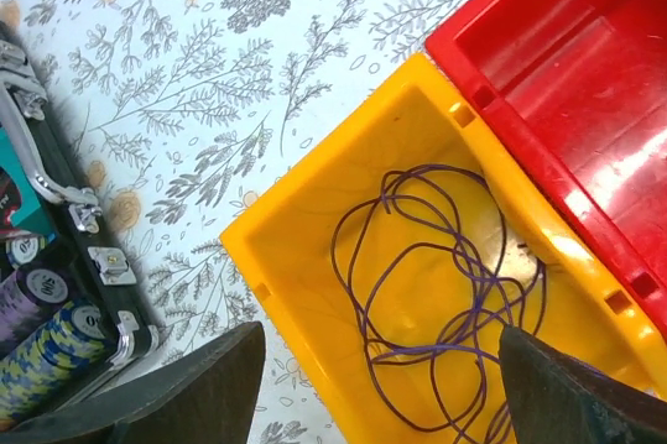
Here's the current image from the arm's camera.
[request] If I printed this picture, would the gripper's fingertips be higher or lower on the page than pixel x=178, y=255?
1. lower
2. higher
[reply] 1
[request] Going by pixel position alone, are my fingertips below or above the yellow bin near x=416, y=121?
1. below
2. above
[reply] 1
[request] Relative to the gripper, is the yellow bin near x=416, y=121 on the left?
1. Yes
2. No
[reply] 2
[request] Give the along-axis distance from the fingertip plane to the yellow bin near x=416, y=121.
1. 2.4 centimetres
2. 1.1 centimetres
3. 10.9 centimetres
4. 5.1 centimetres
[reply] 3
